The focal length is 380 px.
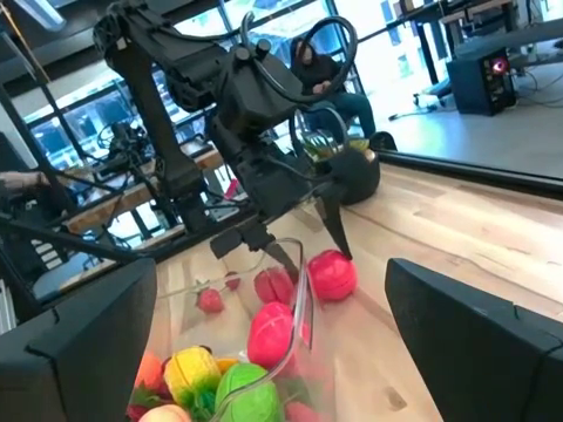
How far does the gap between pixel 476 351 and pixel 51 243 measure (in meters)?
0.755

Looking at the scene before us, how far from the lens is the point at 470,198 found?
50.2 centimetres

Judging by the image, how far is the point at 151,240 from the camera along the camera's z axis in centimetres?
83.2

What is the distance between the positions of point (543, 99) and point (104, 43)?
11.733ft

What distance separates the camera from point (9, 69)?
3303mm

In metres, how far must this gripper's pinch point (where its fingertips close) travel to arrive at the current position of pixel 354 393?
0.234

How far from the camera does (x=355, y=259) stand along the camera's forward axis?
0.473m

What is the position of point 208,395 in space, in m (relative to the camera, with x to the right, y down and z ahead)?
(-0.061, 0.153, 0.312)

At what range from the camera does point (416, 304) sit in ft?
0.328

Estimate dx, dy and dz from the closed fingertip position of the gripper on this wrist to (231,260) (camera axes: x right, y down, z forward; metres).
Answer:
(-0.081, 0.061, 0.495)

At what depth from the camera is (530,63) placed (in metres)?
3.357

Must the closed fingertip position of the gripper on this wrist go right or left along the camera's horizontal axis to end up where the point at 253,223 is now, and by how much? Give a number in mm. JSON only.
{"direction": "left", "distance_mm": 29}

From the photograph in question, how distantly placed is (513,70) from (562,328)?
167.01 inches

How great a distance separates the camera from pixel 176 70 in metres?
0.390

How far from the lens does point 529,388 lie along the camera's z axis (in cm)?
6.9

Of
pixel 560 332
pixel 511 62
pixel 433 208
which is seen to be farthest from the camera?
pixel 511 62

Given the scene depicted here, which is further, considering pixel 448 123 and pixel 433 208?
pixel 448 123

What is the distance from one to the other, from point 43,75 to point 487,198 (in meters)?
4.062

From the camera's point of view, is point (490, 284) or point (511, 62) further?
point (511, 62)

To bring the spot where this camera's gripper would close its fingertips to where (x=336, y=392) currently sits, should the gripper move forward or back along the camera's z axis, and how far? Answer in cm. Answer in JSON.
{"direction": "forward", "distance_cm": 19.8}

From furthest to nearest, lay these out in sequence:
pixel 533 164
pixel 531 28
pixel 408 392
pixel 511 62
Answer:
pixel 511 62 > pixel 531 28 > pixel 533 164 > pixel 408 392

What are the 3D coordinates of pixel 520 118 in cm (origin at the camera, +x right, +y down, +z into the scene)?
(177.1, -68.9, 301.6)

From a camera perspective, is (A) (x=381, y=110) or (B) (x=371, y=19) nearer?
(B) (x=371, y=19)

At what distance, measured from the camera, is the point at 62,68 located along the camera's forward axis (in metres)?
3.476

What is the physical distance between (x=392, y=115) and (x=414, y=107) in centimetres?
23.6

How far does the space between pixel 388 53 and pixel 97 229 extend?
3.579m

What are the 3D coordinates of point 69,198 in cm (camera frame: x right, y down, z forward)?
(-107.6, -6.3, 184.4)
